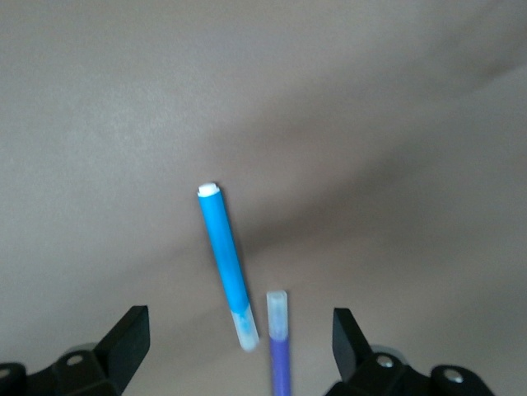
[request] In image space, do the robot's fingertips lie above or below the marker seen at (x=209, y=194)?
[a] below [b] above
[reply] [a] below
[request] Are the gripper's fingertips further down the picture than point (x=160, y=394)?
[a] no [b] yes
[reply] [a] no
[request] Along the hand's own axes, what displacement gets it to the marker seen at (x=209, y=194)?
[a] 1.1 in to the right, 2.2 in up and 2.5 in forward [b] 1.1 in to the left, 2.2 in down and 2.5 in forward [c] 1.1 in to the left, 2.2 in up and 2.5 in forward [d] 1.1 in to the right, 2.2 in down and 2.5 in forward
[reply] [c] 1.1 in to the left, 2.2 in up and 2.5 in forward
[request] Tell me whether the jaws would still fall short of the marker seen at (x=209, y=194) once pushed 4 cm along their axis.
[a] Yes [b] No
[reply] [a] Yes
